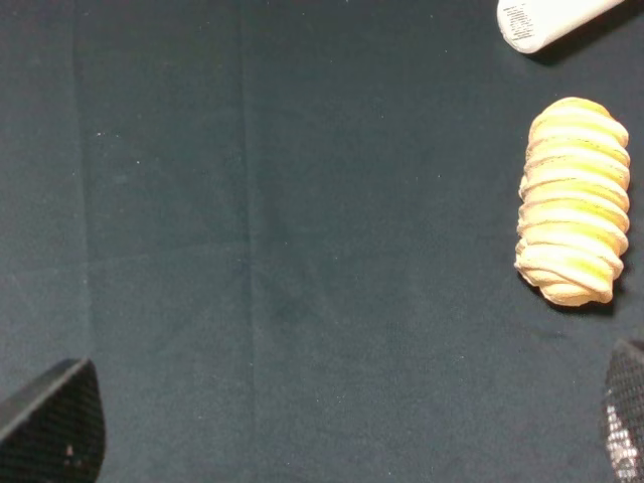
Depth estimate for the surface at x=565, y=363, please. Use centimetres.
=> 35.9 centimetres.
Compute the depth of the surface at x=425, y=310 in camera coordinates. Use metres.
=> 0.377 metres.
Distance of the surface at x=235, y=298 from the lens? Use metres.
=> 0.383 metres.
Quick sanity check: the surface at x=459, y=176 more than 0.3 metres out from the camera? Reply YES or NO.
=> YES.
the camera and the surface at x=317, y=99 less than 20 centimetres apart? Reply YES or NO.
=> NO.
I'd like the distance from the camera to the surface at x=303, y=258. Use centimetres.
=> 39.7 centimetres.
